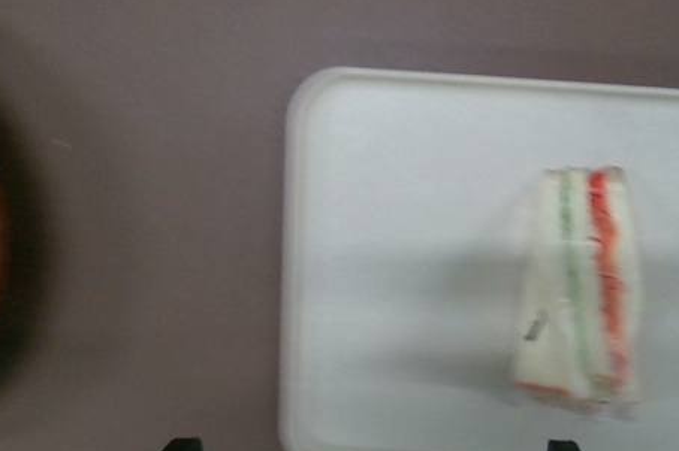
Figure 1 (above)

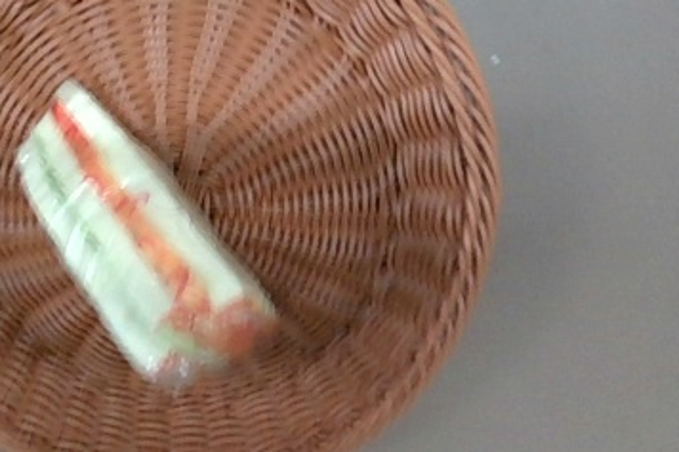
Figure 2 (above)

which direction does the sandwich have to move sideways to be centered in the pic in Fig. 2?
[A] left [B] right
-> B
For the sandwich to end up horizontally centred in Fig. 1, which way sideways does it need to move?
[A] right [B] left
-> B
